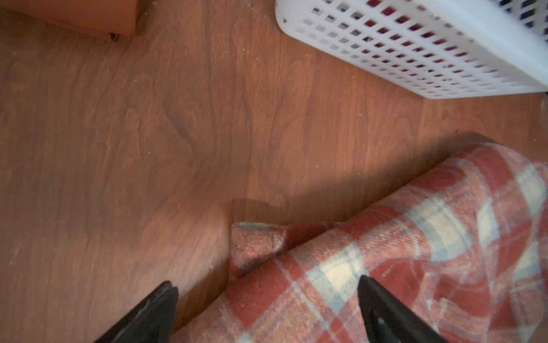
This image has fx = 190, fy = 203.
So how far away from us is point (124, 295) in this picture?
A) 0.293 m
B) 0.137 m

B) 0.137 m

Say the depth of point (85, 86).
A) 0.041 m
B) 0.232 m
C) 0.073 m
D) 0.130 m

D) 0.130 m

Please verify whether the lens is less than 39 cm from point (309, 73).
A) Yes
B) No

A) Yes

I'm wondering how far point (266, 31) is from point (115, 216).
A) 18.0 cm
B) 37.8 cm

A) 18.0 cm

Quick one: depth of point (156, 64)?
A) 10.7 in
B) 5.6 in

B) 5.6 in

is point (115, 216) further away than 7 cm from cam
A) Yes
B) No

A) Yes

